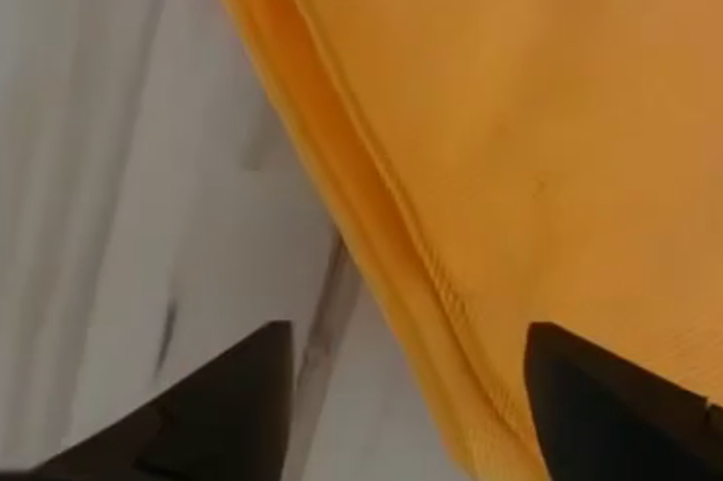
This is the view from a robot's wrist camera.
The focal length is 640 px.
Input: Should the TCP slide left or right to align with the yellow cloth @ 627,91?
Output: Right.
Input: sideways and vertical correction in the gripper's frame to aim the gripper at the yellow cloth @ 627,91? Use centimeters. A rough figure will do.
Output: Right 5 centimeters, up 4 centimeters.
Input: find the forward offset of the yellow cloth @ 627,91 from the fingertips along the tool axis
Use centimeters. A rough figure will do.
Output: Around 6 centimeters.
